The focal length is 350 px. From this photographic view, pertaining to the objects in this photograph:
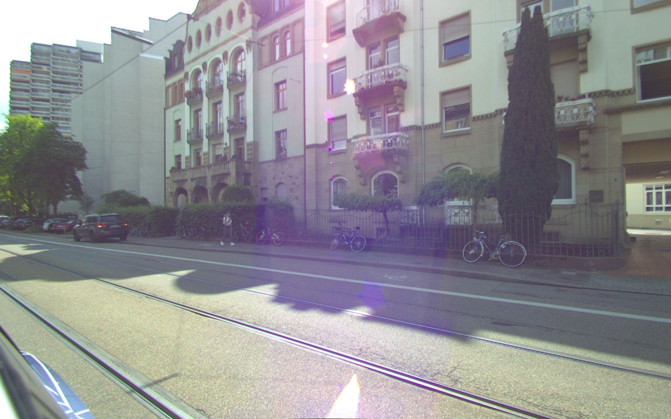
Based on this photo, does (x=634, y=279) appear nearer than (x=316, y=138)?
Yes

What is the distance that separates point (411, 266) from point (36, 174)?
153ft

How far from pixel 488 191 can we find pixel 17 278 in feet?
43.3

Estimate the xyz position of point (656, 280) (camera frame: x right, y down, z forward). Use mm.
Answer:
(7139, 1549, 7635)

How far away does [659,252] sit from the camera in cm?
1148

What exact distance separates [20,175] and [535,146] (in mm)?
51498

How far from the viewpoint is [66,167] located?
42930 millimetres

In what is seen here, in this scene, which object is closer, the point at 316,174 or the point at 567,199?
the point at 567,199

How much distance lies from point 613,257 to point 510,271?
2.52 metres

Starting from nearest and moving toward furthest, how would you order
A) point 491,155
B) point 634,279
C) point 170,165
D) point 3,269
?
point 634,279 < point 3,269 < point 491,155 < point 170,165

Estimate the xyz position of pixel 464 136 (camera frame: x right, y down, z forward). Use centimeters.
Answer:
(642, -334, 1671)

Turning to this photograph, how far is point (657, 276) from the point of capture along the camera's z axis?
7.89m

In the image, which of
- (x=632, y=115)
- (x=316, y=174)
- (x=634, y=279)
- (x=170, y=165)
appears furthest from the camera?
(x=170, y=165)

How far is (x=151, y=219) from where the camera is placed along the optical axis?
24.0 m

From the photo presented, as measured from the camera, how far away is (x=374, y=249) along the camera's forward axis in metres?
12.7

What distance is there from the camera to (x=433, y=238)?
45.8 ft

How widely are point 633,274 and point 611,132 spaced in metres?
7.19

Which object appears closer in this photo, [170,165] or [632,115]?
[632,115]

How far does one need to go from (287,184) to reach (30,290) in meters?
17.8

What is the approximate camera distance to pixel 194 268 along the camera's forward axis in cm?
1010

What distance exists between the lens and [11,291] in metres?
7.04

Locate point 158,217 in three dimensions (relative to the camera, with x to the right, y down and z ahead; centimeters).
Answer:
(-1176, 57, 2386)

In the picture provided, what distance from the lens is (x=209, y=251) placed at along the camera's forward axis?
49.5 ft
